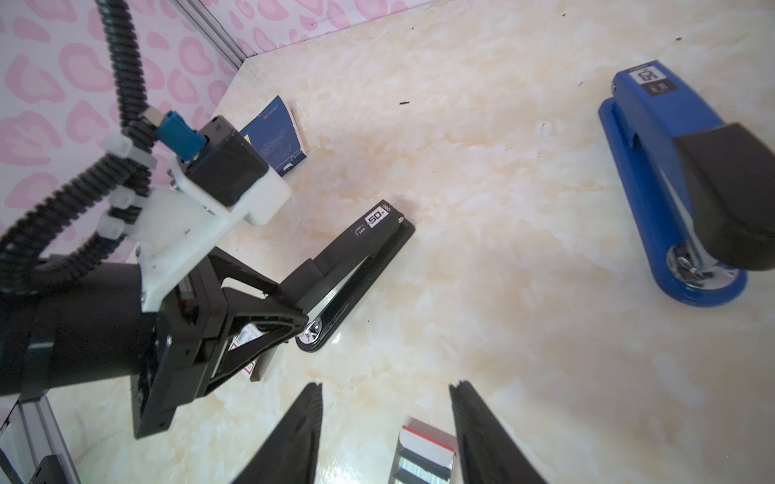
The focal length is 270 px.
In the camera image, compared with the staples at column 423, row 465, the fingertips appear higher.
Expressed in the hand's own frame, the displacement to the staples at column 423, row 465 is 0.03 m right, 0.12 m down and 0.04 m forward.
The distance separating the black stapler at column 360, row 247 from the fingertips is 0.14 m.
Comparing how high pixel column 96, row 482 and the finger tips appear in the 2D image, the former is lower.
